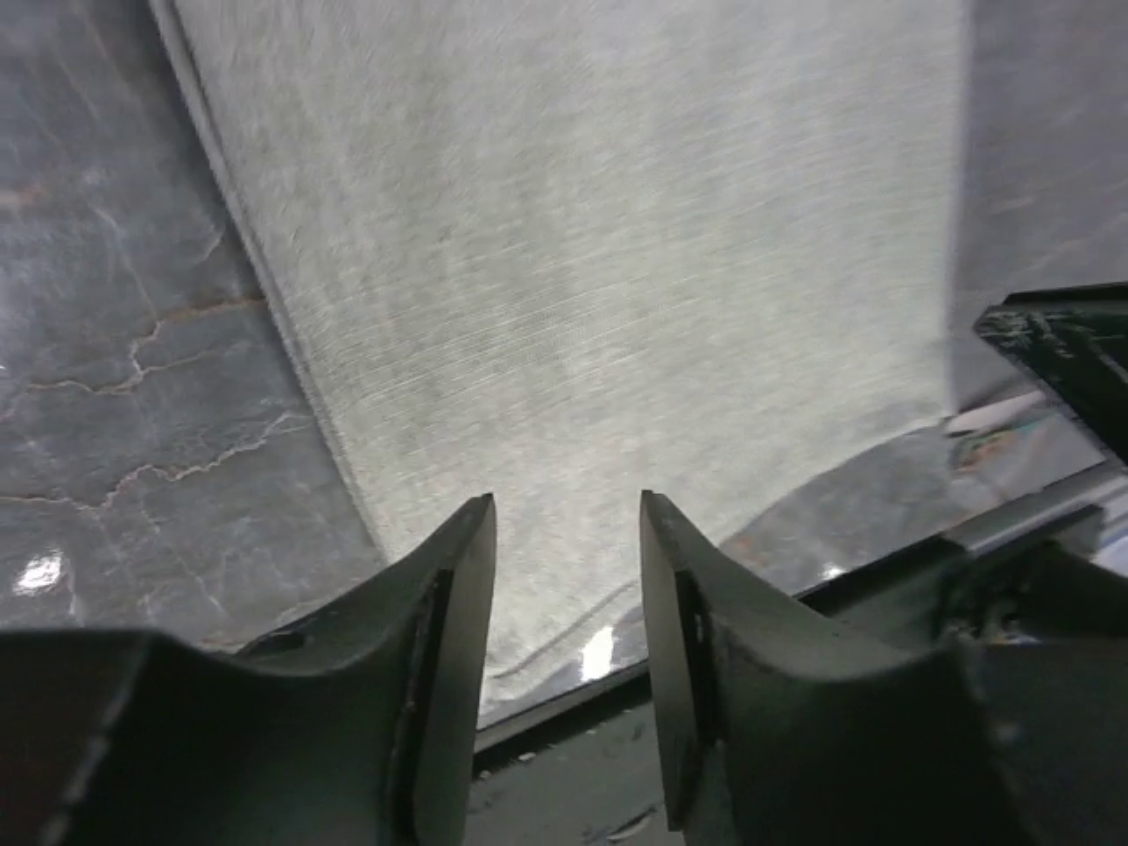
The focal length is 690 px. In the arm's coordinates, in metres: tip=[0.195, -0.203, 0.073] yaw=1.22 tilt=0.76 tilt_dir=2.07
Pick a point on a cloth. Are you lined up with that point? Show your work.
Cloth: at (589, 254)
Spot straight below the gripper: (448, 428)
Gap right in the picture: about 0.047 m
Gap up in the picture: about 0.047 m
Picture right, in the arm's axes = (cos(yaw), sin(yaw)) = (cos(1.22), sin(1.22)) = (0.344, 0.939)
Picture up, in the arm's axes = (-sin(yaw), cos(yaw)) = (-0.939, 0.344)
Move = gap right * picture right + gap up * picture up = 0.047 * (0.344, 0.939) + 0.047 * (-0.939, 0.344) = (-0.028, 0.060) m
Goal = tip + move = (0.195, -0.203) + (-0.028, 0.060) = (0.167, -0.143) m
Length of the move = sqrt((-0.028)^2 + 0.060^2) = 0.066 m
Lined up (within 0.02 m)? 0.066 >= 0.02, so no
